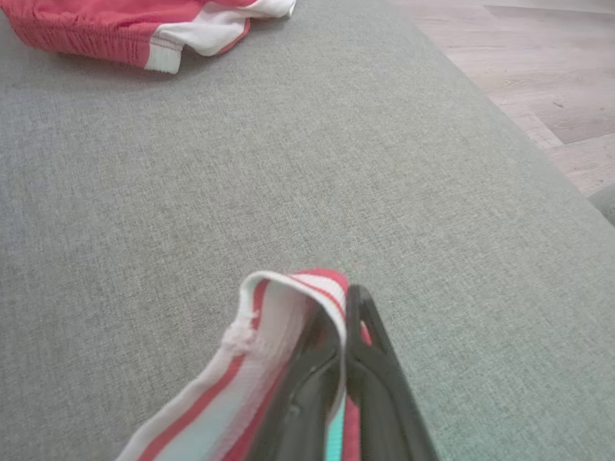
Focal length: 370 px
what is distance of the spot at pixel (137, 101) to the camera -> 221 mm
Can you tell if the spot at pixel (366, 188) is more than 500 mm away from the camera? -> no
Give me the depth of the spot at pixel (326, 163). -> 213 mm
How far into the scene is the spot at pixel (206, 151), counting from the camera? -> 205 mm
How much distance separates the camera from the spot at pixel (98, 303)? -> 148 mm
